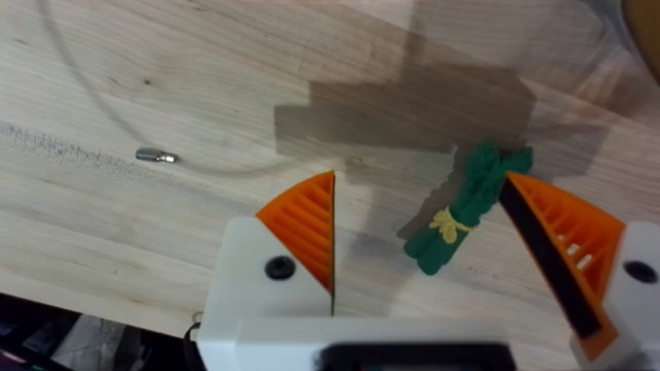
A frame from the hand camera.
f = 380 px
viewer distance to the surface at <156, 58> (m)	0.183
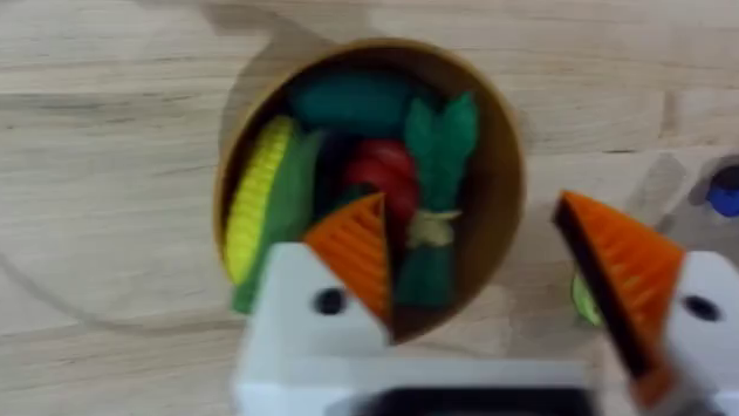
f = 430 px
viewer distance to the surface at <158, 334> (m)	0.269
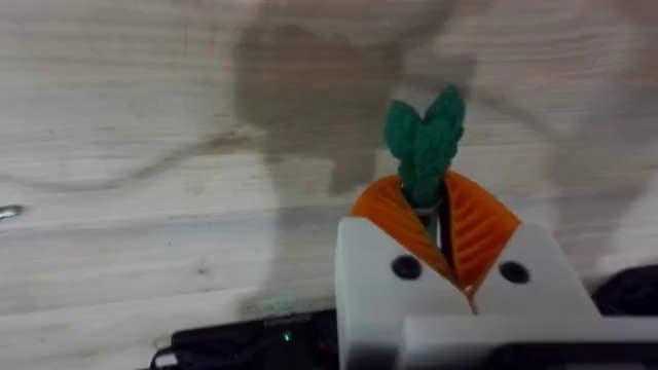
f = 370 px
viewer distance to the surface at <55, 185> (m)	0.187
